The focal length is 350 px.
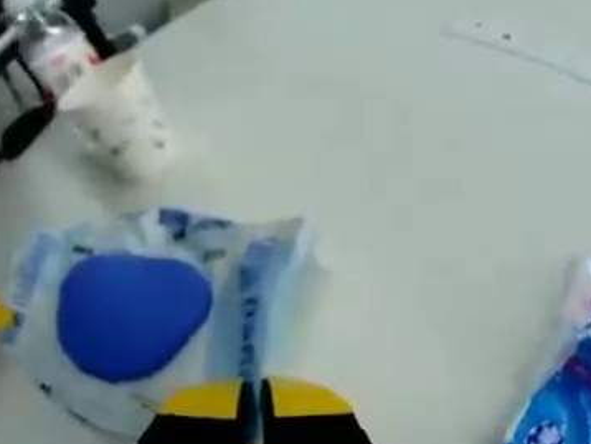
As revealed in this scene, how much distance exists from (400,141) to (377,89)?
0.060 metres

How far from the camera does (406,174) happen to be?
0.624 ft

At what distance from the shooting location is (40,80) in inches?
8.16

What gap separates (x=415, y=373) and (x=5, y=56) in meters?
0.575

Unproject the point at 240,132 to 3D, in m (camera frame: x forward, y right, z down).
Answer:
(0.249, -0.039, -0.066)

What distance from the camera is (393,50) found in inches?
10.87

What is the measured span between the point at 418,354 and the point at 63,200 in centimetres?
29.6

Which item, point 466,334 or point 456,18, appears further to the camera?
point 456,18

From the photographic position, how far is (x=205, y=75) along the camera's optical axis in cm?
32.7

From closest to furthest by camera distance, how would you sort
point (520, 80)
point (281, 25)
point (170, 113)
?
point (520, 80) → point (170, 113) → point (281, 25)

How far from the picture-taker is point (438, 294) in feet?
0.476

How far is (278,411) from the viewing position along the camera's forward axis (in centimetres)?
7.8

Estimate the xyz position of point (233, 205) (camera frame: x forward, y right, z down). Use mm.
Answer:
(206, -37, -10)

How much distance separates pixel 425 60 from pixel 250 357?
25.8cm

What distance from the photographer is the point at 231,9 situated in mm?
466

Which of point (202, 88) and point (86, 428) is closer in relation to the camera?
point (86, 428)

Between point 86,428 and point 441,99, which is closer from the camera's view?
point 86,428

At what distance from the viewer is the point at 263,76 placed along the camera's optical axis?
293mm

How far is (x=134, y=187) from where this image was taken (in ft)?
0.794

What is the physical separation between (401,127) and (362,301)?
0.119m

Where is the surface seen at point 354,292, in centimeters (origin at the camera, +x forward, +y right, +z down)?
(15.6, 2.7, 3.2)

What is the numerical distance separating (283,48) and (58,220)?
10.53 inches

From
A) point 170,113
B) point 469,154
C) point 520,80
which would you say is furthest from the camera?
point 170,113
